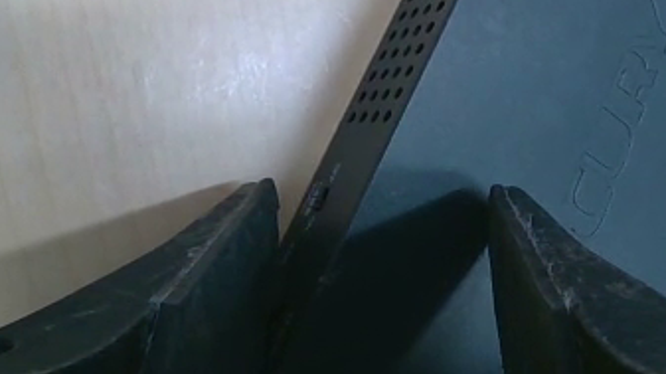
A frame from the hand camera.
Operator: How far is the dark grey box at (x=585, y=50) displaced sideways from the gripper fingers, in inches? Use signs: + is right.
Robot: +1.7
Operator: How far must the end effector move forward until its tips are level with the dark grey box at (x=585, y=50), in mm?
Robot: 31
